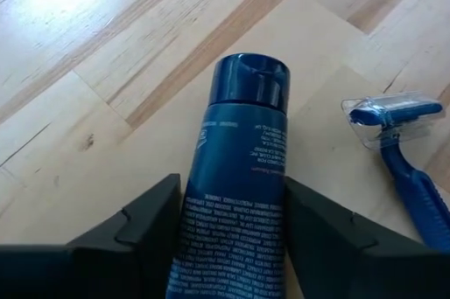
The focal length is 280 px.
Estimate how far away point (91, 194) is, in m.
0.108
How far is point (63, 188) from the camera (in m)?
0.109
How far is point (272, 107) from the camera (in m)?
0.094
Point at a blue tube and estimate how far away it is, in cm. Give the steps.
Pixel: (235, 173)
Opposite edges: (189, 175), (285, 177)
Size in the image = √((285 - 189)² + (177 - 175)²) = 96 px
Physical size ≈ 3.1 cm
Depth = focal length · physical size / size in the image = 280 · 3.1 / 96 = 9.0 cm
